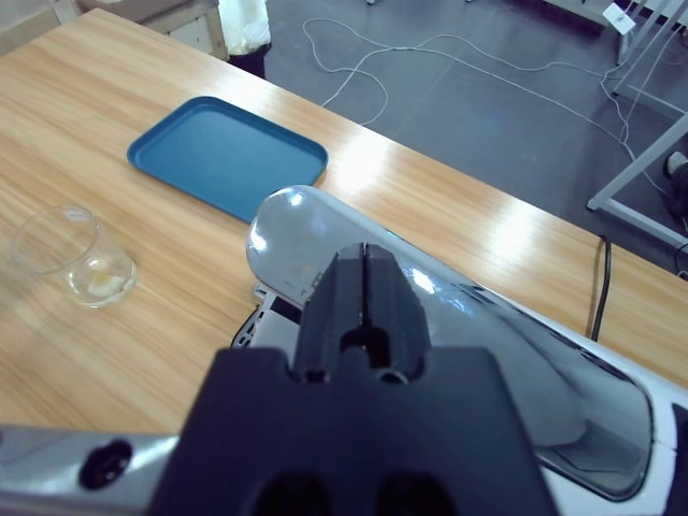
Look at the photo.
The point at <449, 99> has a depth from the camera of 1870 mm.
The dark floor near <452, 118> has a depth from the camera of 1782 mm.
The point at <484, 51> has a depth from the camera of 2194 mm.
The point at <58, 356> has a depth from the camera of 300 mm.
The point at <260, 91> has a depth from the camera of 518 mm.
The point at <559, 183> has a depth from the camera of 1629 mm.
